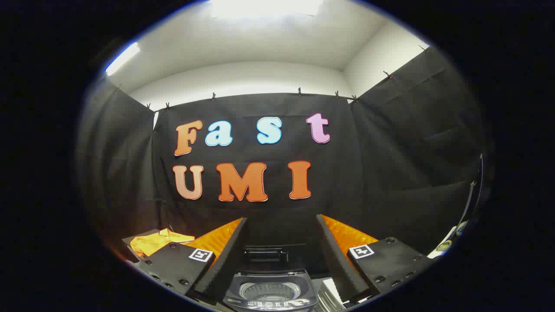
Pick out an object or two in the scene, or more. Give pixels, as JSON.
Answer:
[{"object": "orange garment", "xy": [152, 243]}, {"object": "small top-loading washing machine", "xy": [269, 289]}]

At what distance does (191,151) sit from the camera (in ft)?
3.334

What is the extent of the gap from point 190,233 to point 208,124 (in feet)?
3.888

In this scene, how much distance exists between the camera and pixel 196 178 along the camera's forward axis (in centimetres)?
97.6

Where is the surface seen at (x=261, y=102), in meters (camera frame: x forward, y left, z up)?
(1.163, 0.179, 0.574)

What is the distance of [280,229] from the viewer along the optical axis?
37.42 inches

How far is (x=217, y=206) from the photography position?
0.953m

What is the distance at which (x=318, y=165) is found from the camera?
3.530 ft

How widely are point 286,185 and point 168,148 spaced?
46.00 inches

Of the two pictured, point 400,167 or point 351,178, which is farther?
point 351,178

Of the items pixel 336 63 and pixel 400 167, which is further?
pixel 336 63

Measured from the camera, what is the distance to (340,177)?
3.497 feet

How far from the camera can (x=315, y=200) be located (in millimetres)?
1018

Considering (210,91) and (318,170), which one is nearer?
(318,170)

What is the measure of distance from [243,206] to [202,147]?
25.21 inches

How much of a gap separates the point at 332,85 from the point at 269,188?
201.2 centimetres

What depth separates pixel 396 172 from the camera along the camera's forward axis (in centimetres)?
79.1

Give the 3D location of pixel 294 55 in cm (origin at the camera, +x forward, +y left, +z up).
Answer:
(172.7, -21.6, 201.0)
